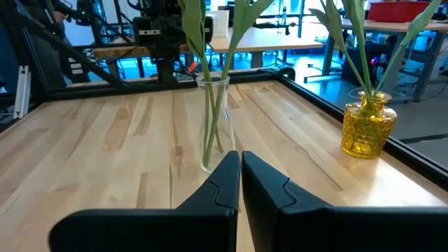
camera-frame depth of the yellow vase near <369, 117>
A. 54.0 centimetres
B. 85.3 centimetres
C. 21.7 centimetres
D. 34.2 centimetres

D

